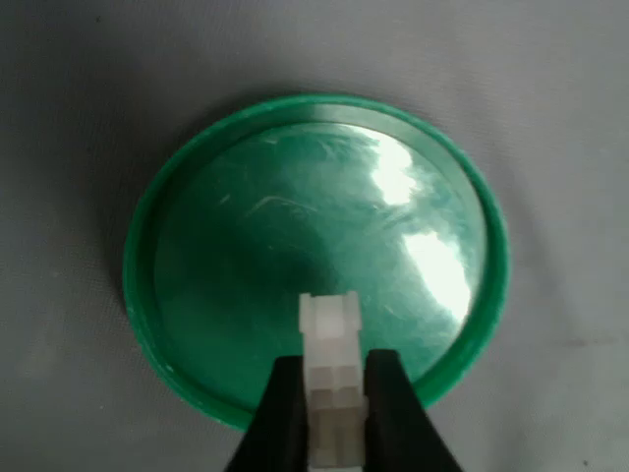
farther object (the point at x=598, y=374 | the point at x=555, y=141) = point at x=598, y=374
